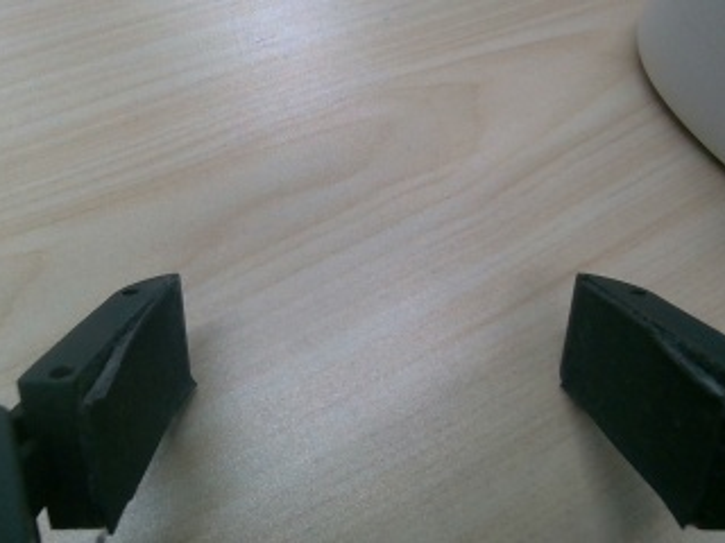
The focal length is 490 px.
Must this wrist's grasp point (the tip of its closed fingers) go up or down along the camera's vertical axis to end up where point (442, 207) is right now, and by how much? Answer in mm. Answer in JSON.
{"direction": "up", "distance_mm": 26}

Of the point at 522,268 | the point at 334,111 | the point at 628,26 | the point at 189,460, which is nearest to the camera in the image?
the point at 189,460

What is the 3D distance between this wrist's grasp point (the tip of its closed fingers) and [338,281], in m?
0.01

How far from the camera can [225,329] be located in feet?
0.39

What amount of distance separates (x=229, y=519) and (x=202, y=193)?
0.277 ft

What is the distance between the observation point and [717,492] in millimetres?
68

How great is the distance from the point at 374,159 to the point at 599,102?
77mm

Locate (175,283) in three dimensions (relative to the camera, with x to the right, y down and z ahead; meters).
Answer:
(-0.034, 0.002, 0.088)

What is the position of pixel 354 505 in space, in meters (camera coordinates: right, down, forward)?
(-0.002, 0.048, 0.101)

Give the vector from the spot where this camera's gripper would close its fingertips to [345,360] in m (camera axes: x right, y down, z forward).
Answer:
(-0.005, 0.014, 0.002)

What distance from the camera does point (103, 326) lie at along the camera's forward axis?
0.07 meters

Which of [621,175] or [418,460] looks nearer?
[418,460]

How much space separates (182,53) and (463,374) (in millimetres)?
138

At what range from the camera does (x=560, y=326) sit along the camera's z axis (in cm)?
12.4

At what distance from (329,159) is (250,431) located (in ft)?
0.26

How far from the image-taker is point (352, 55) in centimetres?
16.7

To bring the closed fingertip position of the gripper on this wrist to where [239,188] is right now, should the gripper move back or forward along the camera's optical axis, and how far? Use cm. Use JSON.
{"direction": "forward", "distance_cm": 2.4}

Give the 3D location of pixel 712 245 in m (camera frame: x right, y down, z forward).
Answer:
(0.094, -0.007, 0.139)

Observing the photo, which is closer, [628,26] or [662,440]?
[662,440]

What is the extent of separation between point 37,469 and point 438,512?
0.07 meters

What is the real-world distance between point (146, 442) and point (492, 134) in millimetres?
128

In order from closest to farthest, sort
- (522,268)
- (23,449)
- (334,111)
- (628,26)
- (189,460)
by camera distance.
(23,449) < (189,460) < (522,268) < (334,111) < (628,26)

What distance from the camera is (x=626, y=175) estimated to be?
14.9 cm

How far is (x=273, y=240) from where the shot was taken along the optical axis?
0.13 meters

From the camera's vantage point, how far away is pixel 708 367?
0.07 m

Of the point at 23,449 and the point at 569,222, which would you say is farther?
the point at 569,222

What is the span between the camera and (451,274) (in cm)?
12.9
